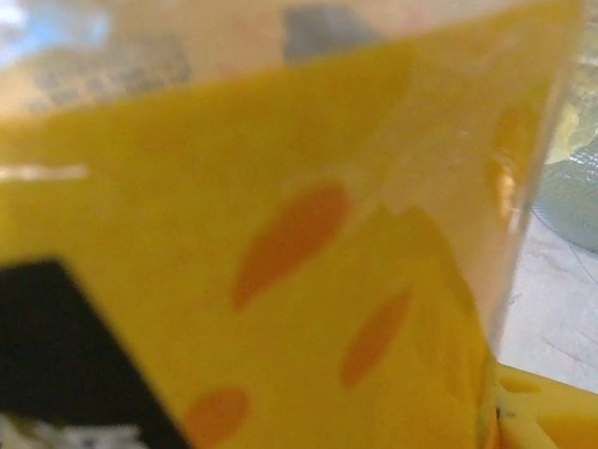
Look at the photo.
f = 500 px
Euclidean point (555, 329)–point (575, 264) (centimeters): 4.6
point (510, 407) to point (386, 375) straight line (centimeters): 3.6
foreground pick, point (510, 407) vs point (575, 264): point (510, 407)
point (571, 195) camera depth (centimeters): 23.2
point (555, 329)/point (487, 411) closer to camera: point (487, 411)
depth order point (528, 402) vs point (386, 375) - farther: point (528, 402)
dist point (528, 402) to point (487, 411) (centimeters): 0.8
